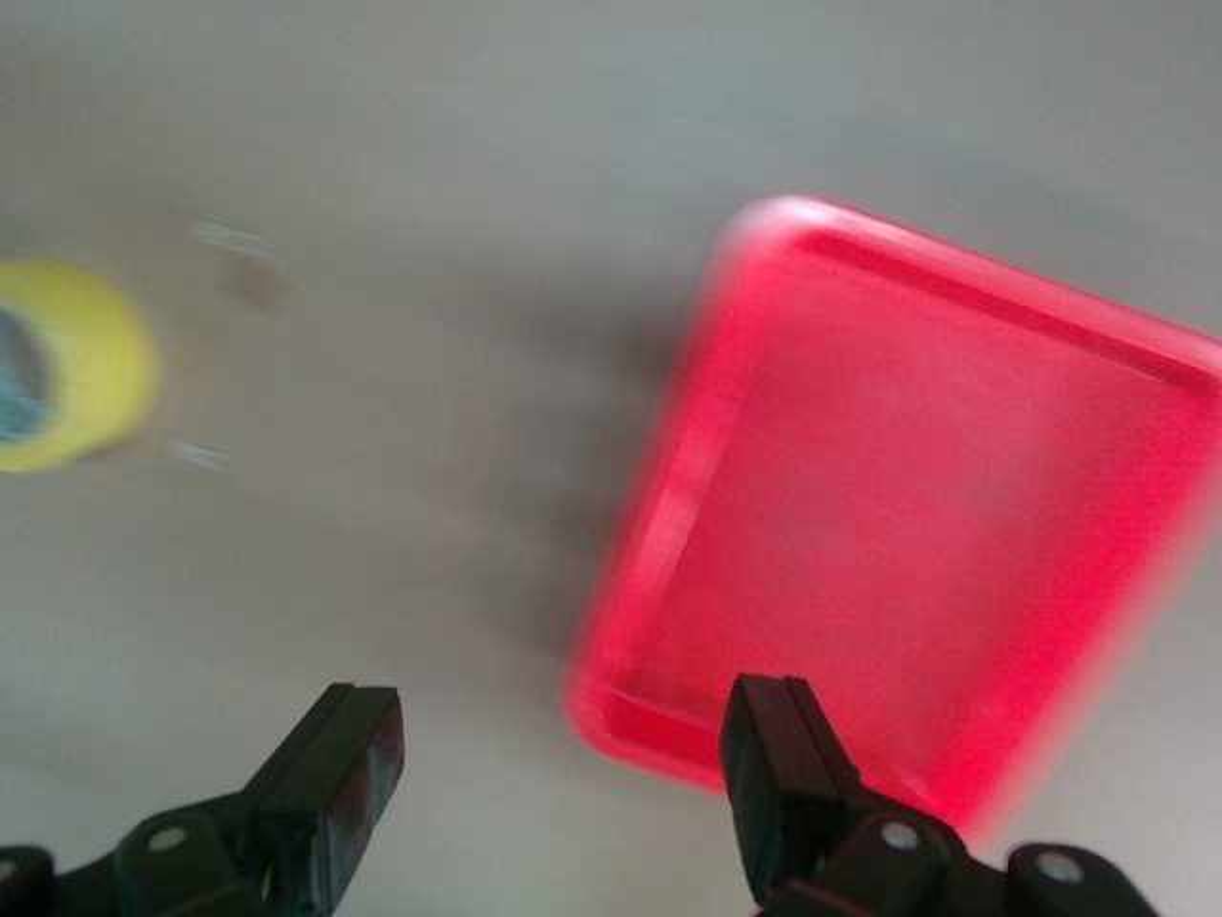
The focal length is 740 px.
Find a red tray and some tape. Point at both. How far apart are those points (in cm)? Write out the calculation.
Red tray: at (930, 469), depth ≈ 40.1 cm
Tape: at (79, 358), depth ≈ 38.2 cm
Offset in the image plane ≈ 45.5 cm
Depth offset = 40.1 - 38.2 = 1.9 cm
Total distance = √(offset in the image plane² + depth offset²) = √(45.5² + 1.9²) = 45.5 cm
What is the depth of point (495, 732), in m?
0.487
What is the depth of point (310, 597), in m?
0.467
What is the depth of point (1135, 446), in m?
0.385
